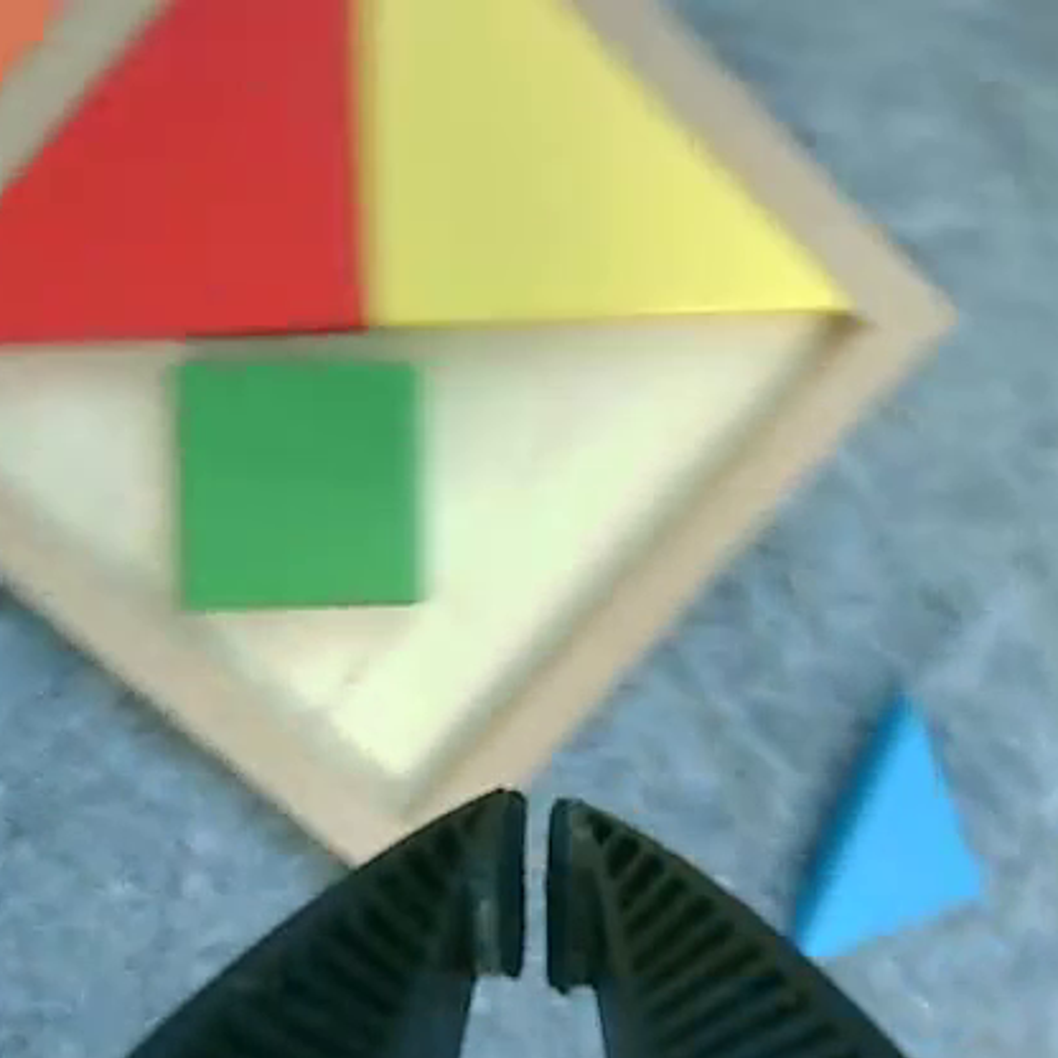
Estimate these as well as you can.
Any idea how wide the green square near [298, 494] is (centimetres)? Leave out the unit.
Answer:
3.3
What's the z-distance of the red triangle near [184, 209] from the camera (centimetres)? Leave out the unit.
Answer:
15.9
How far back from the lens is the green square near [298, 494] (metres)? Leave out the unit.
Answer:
0.165
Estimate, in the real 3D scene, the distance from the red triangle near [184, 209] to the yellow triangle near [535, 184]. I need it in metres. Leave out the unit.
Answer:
0.049
